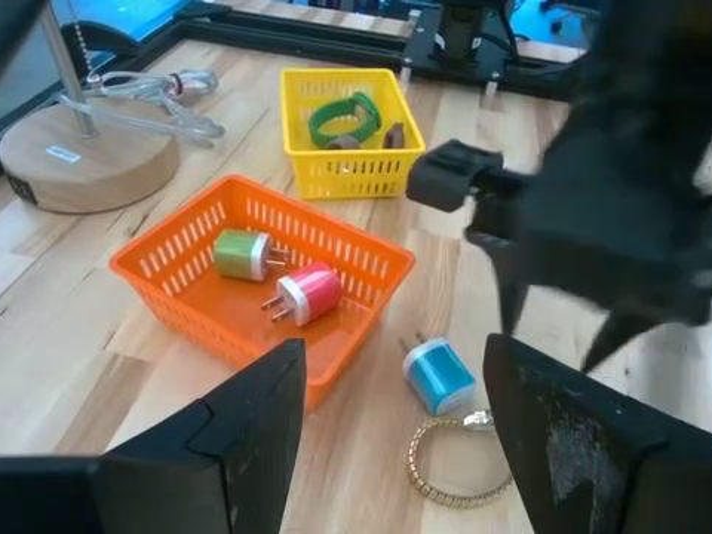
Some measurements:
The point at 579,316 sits 35.1 cm from the camera.
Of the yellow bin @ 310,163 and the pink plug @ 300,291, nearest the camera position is the pink plug.
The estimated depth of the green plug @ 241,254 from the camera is 33.3 cm.
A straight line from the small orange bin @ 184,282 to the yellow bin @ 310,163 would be 13.7 cm long.
